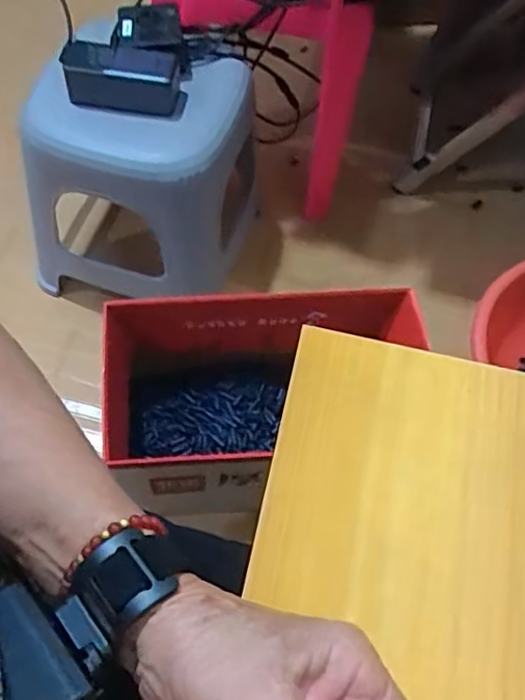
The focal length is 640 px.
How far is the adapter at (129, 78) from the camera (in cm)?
77.0
